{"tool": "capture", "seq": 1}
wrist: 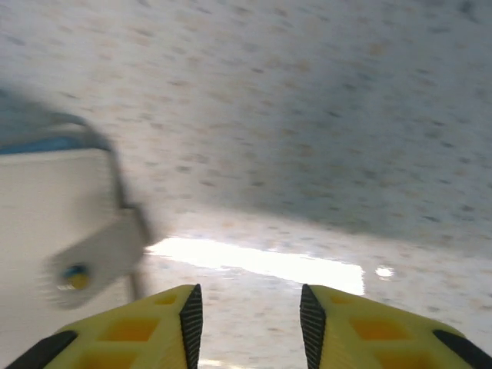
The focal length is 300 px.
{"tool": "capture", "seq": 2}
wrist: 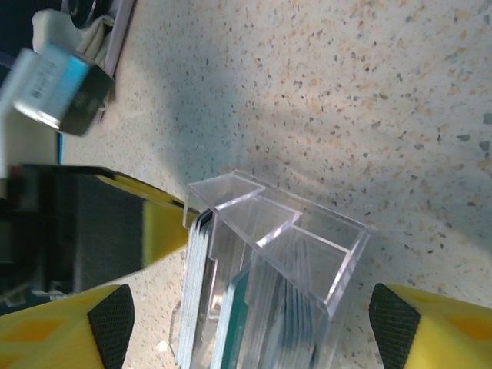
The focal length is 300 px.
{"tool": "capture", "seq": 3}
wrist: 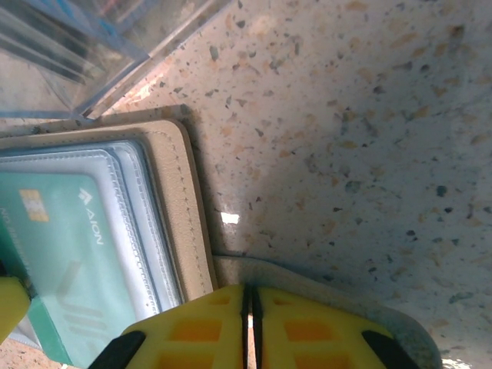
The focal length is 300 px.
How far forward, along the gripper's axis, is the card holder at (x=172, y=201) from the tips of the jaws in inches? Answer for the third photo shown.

0.2 inches.

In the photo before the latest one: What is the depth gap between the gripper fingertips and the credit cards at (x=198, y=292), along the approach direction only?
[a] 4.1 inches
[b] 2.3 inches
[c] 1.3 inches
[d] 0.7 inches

[c] 1.3 inches

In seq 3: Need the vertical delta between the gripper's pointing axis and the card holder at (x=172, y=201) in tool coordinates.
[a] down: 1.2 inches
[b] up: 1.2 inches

[b] up: 1.2 inches

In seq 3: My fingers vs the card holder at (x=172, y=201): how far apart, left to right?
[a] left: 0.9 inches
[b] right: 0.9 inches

[a] left: 0.9 inches

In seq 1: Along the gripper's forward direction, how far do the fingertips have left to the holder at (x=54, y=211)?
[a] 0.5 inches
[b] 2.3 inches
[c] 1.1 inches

[b] 2.3 inches

